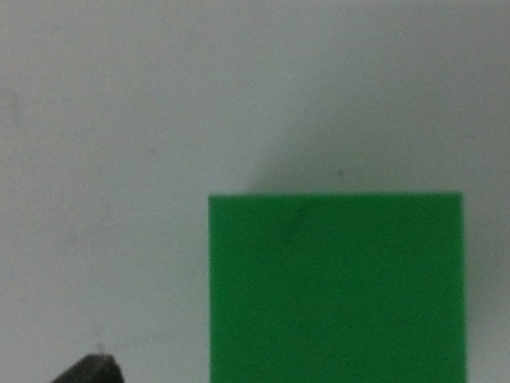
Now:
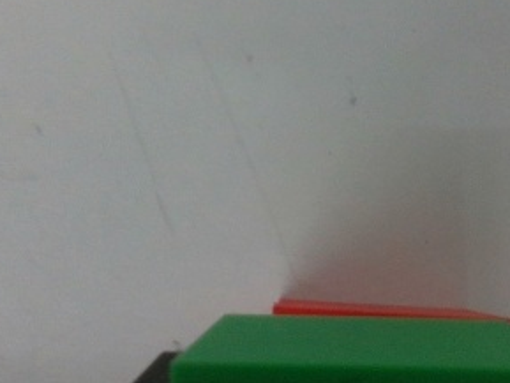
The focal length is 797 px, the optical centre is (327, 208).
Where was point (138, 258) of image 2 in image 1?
out of view
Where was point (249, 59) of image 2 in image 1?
out of view
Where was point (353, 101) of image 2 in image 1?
out of view
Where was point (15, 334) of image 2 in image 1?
out of view
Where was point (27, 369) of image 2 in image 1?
out of view
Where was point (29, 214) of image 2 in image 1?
out of view
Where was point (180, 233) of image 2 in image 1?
out of view
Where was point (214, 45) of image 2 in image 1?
out of view
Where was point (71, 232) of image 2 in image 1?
out of view
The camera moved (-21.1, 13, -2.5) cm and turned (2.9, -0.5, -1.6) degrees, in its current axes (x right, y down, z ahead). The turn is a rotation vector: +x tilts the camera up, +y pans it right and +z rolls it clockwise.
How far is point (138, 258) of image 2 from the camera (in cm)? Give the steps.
Same point in image 1: out of view, so can't triangulate
Estimated depth ≈ 20.7 cm
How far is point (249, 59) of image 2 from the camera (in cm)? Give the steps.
Same point in image 1: out of view, so can't triangulate
Estimated depth ≈ 21.2 cm
